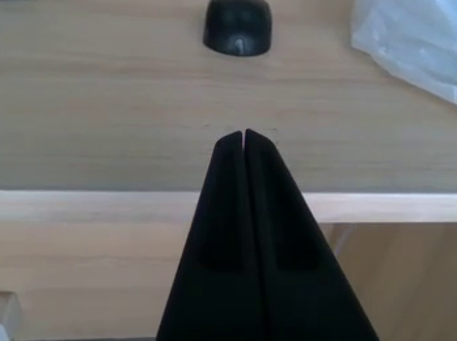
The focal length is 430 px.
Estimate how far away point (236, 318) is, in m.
0.07
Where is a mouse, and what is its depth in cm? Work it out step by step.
Location: (237, 17)
Edge pixels: (206, 23), (271, 23)
Size in pixels = 271 - 206 = 65 px
Physical size ~ 5.0 cm
Depth = focal length * physical size / size in pixels = 430 * 5.0 / 65 = 33.1 cm
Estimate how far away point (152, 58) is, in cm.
30.9
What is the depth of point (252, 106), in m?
0.25
